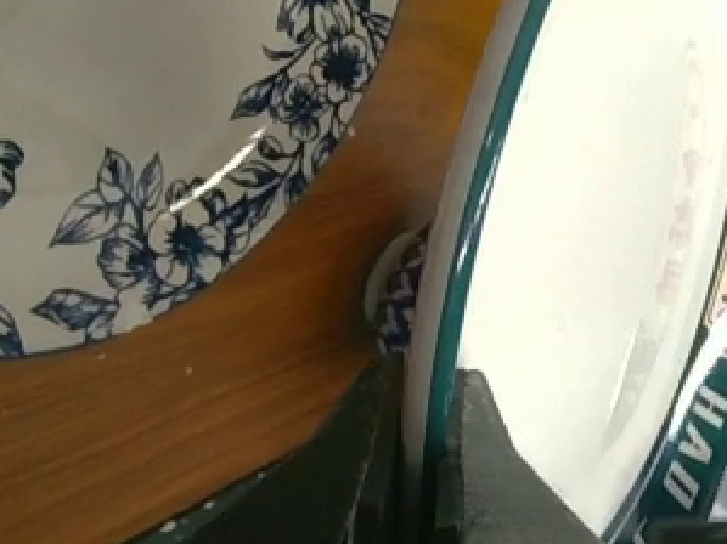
(1) Need depth of the point at 579,336 from the camera.
1. 421mm
2. 203mm
Solution: 2
(2) Let me know the depth of the point at 533,350.
1. 184mm
2. 90mm
Solution: 1
(3) Depth estimate for the point at 200,518, please.
1. 705mm
2. 1217mm
3. 2101mm
4. 408mm
Solution: 4
(4) Estimate the distance that separates the point at 227,421 and the point at 533,350.
1. 479mm
2. 977mm
3. 235mm
4. 1993mm
Solution: 3
(5) In this image, is the point at 258,384 over 200mm away from the camera?
1. No
2. Yes
Solution: 2
(6) Say whether the point at 424,489 is located less than 50mm from the camera that shot this.
1. Yes
2. No
Solution: 2
(7) Is the point at 227,421 set back farther from the camera than the point at 1,200?
1. Yes
2. No
Solution: 1
